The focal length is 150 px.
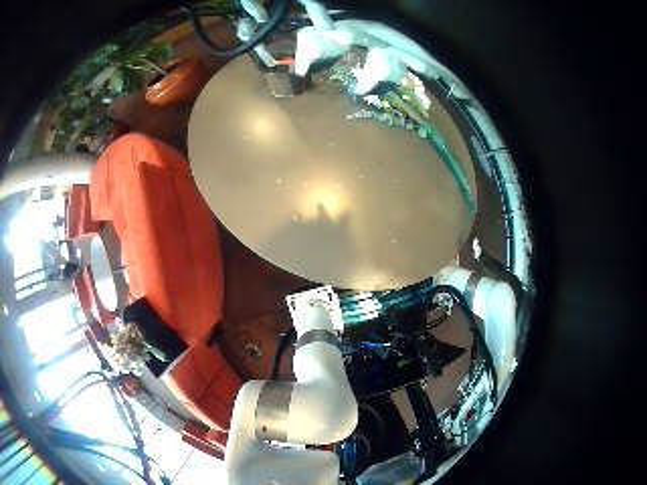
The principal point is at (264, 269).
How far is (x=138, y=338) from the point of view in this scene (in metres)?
0.638

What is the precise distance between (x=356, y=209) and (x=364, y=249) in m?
0.084

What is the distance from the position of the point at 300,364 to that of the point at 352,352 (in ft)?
1.087

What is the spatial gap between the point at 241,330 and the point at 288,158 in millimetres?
1283

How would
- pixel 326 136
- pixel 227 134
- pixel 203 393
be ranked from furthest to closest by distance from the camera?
pixel 203 393 → pixel 227 134 → pixel 326 136

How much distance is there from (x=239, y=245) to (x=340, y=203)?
2.936 ft

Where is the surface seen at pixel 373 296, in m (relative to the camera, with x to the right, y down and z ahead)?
(0.299, 0.075, 0.356)

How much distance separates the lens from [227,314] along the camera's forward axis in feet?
4.137

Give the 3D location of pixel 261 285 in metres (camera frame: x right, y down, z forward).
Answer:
(-0.016, 0.128, 1.113)

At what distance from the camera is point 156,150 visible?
714 millimetres

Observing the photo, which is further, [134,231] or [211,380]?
[211,380]

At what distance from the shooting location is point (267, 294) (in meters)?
1.115

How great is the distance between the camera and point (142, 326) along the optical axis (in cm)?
57.0

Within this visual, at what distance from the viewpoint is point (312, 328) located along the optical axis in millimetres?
294

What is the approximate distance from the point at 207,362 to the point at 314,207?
1452mm

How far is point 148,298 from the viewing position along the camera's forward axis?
666 mm

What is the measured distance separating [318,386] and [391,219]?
33.2 cm

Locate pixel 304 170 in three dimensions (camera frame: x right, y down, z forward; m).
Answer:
(0.083, -0.202, 0.271)

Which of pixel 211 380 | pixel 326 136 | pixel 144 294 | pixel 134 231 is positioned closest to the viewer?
pixel 326 136

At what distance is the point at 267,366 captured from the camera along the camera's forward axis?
1300mm

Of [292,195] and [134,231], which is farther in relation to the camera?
[134,231]

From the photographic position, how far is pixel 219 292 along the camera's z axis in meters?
1.054

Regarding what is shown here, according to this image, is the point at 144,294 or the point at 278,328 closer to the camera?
the point at 144,294
